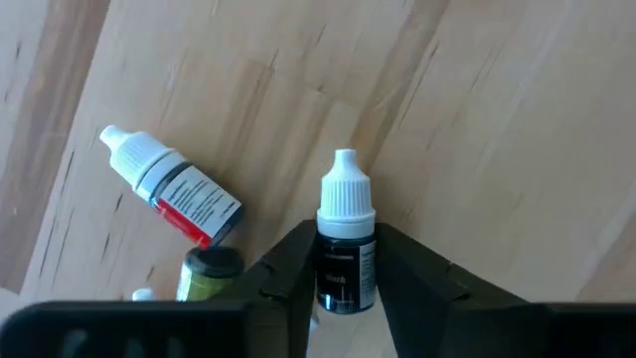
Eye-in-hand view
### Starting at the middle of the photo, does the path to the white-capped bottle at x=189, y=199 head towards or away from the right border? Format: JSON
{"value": "away from"}

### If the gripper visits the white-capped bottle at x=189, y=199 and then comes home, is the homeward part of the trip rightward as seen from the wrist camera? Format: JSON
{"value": "yes"}

